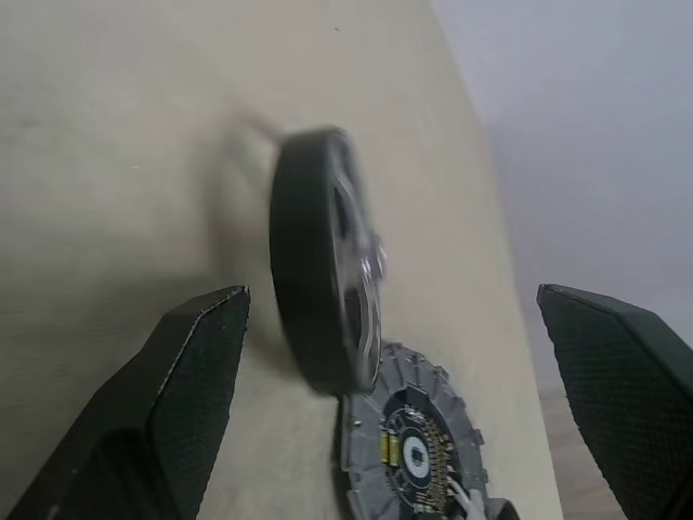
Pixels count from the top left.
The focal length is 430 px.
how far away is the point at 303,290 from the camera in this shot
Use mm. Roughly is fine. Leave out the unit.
96
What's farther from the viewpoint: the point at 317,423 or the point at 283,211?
point at 317,423
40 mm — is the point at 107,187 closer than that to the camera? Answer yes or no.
No
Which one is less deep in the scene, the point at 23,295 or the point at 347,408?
point at 23,295
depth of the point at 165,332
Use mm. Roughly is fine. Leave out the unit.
73
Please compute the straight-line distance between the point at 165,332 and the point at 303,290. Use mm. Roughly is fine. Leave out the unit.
32
